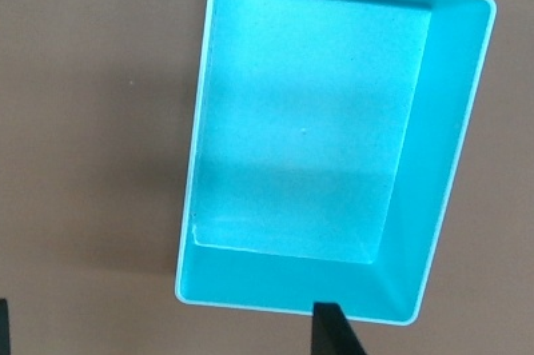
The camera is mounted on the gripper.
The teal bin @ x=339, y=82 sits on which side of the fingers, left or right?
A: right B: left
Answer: A
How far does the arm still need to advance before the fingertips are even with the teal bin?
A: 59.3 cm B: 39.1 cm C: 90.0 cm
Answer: B
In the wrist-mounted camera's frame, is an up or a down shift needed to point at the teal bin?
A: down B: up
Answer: B
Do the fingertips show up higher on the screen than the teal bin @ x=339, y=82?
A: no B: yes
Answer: A
